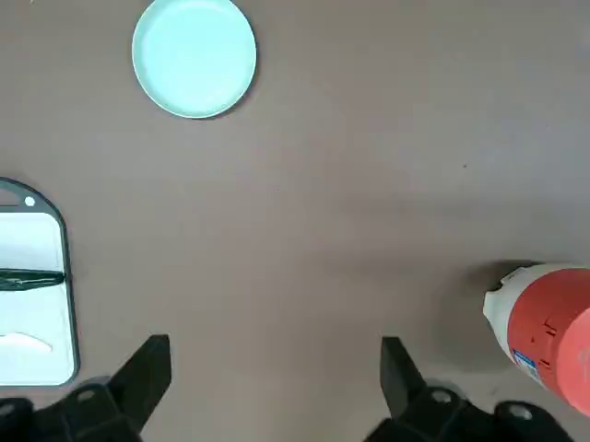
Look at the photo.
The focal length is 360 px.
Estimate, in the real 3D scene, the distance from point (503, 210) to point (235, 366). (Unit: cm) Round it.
about 53 centimetres
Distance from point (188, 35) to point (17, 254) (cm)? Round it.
about 46 centimetres
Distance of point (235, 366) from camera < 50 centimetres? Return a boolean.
false
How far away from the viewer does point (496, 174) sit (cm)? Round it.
about 58 centimetres
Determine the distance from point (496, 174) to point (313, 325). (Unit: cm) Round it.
about 39 centimetres
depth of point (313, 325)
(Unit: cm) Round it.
about 61 centimetres
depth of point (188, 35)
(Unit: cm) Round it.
about 55 centimetres
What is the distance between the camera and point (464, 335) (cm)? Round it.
about 61 centimetres
